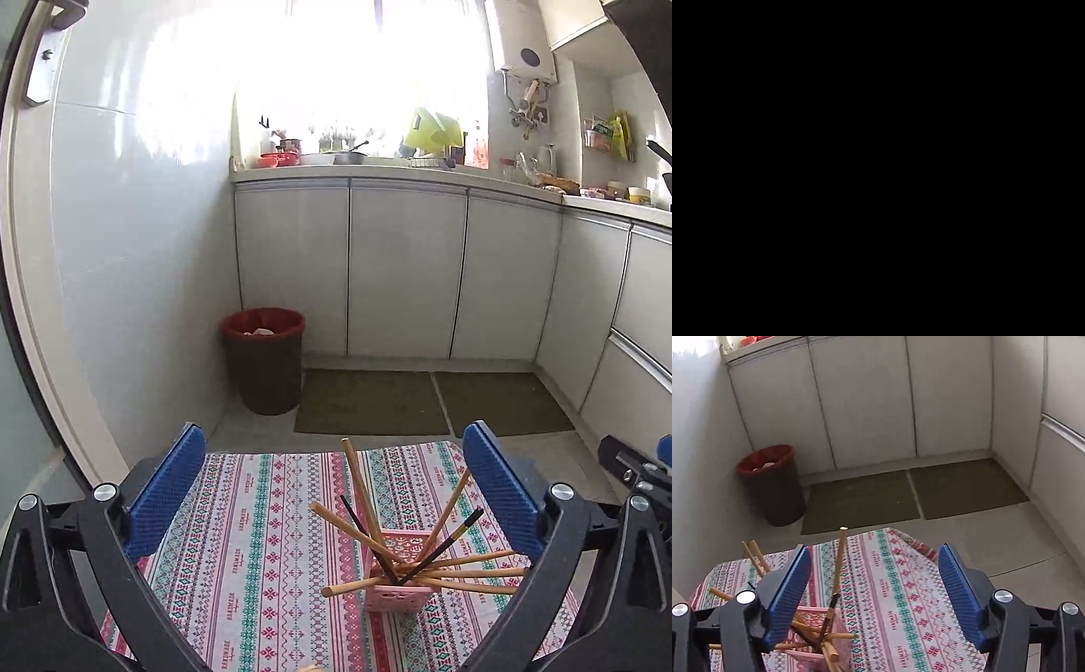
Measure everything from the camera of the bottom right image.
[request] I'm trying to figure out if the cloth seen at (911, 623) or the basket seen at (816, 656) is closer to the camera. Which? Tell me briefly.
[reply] Going with the basket.
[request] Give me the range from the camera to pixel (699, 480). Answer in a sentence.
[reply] The depth is 69.7 cm.
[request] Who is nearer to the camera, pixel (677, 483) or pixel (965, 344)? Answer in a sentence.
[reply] I'd say pixel (677, 483).
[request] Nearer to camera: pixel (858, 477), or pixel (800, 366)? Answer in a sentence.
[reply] It looks like pixel (800, 366) is nearer.
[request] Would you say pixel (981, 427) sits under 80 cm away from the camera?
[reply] No
